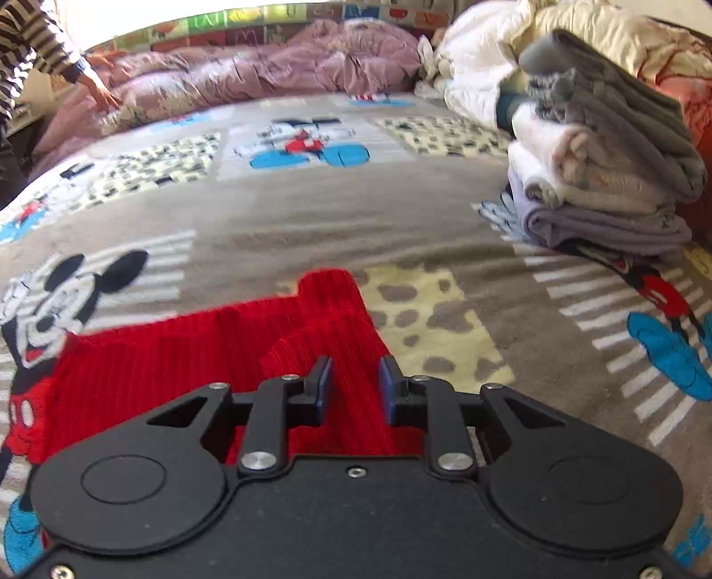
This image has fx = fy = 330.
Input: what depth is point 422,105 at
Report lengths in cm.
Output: ~87.2 cm
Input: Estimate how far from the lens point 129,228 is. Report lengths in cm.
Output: ~32.4 cm
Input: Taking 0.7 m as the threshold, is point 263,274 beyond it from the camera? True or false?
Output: False
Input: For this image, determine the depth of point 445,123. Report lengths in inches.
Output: ~27.5 in
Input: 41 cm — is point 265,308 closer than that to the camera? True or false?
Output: True
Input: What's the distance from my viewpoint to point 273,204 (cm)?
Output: ~35.6 cm
